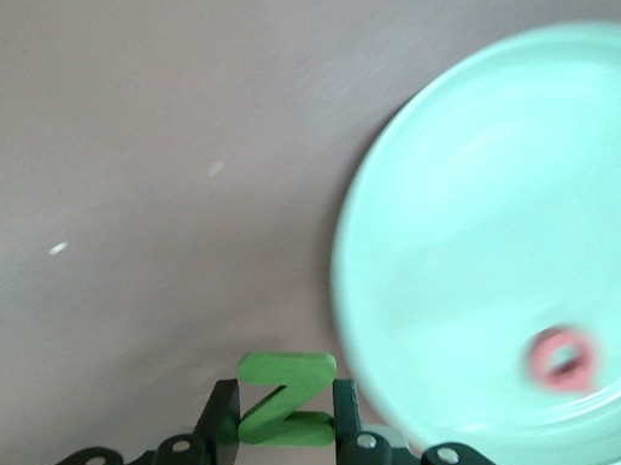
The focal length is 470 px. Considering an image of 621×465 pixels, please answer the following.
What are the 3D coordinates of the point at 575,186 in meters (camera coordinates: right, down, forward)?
(0.124, -0.022, 0.215)

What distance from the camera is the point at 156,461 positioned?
0.360 feet

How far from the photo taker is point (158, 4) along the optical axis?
7.90 inches

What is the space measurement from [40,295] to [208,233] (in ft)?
0.274

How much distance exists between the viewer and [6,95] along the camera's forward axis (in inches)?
8.00

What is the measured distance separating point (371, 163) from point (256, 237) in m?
0.064

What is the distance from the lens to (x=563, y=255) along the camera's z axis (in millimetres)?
220

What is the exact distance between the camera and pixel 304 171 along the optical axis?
212 mm

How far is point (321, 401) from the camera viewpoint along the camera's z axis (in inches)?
7.32

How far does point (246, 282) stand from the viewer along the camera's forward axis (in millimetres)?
218

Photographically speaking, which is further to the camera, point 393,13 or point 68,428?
point 68,428

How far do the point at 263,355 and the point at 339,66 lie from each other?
0.427 ft

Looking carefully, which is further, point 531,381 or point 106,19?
point 531,381

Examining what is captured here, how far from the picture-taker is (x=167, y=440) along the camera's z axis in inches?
4.65

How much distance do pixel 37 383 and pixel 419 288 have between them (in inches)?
7.35

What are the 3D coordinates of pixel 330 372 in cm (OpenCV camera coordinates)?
(0.6, 4.4, 14.5)
